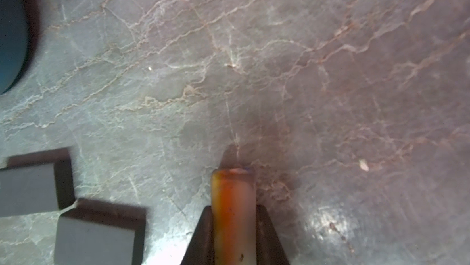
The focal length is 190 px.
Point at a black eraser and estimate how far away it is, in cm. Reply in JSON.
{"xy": [100, 239], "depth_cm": 10.0}
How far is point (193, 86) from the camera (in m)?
0.10
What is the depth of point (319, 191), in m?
0.10
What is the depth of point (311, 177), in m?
0.10
